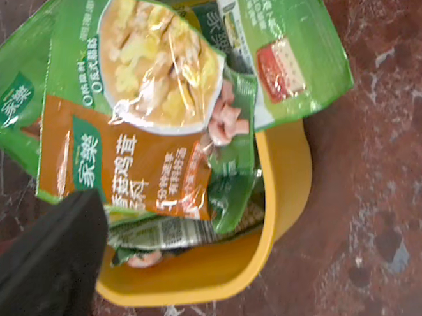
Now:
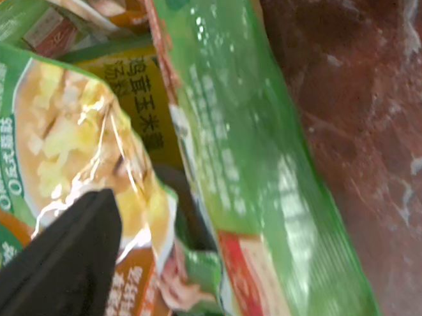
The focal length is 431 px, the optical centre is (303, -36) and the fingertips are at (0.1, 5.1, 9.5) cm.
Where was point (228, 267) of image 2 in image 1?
[261, 74]
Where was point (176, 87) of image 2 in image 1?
out of view
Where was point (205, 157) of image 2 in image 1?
[249, 6]
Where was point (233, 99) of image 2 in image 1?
out of view
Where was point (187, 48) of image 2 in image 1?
out of view
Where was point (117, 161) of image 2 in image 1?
[170, 66]
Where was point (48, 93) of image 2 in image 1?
[125, 18]
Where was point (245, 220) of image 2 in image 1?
[275, 32]
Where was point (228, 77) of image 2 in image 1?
out of view
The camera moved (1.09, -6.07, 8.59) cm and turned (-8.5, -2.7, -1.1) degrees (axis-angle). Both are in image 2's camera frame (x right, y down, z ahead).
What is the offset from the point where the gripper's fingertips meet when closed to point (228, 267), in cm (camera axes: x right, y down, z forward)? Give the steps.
In image 1: (261, 74)
Lens distortion: small
Corrected for the turn = (261, 74) rotated by (8.5, 2.7, 1.1) degrees = (281, 7)
Parallax in y = 7 - 267 = -260 px
Pixels from centre = 7 - (-36) = 43 px
Depth = (focal length × move down - pixels from centre × move ahead) / parallax = (431 × (-6.07) - 43 × 8.59) / (-260) = (-2616.17 - 369.37) / (-260) = -2985.54 / (-260) = 11.5 cm
Right of the camera ≈ -2.0 cm
Down from the camera ≈ 7.6 cm
Offset = (right, down, depth) - fingertips = (-2.0, 7.6, 11.5) - (0.1, 5.1, 9.5) = (-2.1, 2.5, 2.0) cm
Is that point where the fingertips would close? no
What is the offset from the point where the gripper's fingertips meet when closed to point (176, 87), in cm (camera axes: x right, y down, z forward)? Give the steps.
In image 1: out of view, so can't triangulate
Estimated depth ≈ 12.8 cm
Right of the camera ≈ -3.8 cm
Down from the camera ≈ 3.4 cm
Offset = (right, down, depth) - fingertips = (-3.8, 3.4, 12.8) - (0.1, 5.1, 9.5) = (-3.9, -1.7, 3.3) cm
Is that point where the fingertips would close? no
